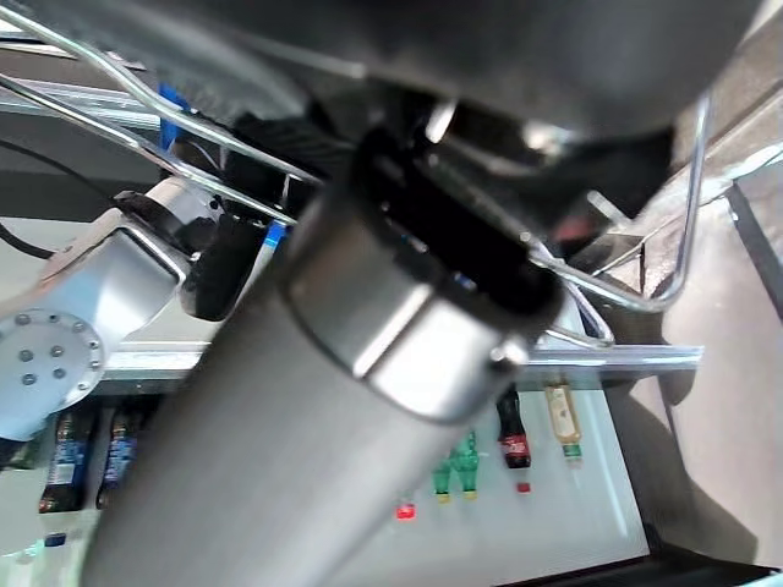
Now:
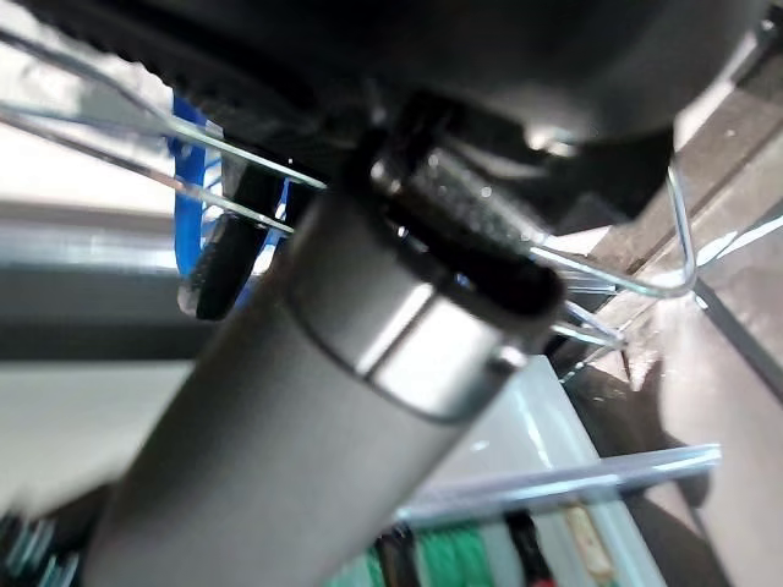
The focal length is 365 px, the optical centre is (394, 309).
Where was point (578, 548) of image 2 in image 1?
[552, 418]
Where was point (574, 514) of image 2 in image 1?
[555, 391]
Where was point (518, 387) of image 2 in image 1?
hidden
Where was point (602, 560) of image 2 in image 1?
[570, 429]
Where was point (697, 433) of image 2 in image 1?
[693, 341]
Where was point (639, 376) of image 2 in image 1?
[652, 286]
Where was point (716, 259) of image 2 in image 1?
[763, 168]
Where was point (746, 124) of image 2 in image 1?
out of view
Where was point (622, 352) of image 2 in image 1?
[641, 262]
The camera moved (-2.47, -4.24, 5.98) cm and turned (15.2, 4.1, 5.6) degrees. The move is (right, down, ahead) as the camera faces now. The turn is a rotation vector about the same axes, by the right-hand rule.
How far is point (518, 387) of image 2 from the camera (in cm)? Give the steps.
Same point in image 1: hidden, so can't triangulate
Estimated depth ≈ 102.1 cm
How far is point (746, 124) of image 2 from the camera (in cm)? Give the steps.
Same point in image 1: out of view, so can't triangulate
Estimated depth ≈ 67.4 cm
